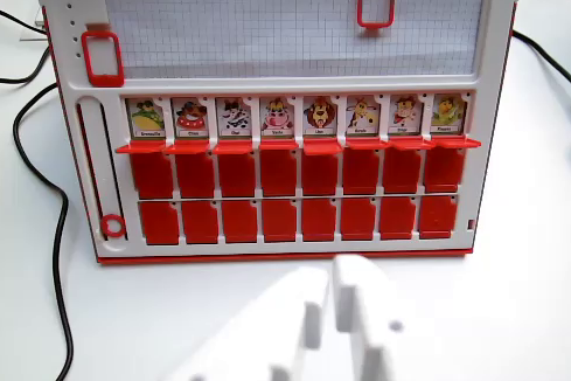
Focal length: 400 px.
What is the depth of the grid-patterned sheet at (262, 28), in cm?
26.7
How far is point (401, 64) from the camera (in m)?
0.28
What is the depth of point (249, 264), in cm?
33.7
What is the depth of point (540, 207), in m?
0.36
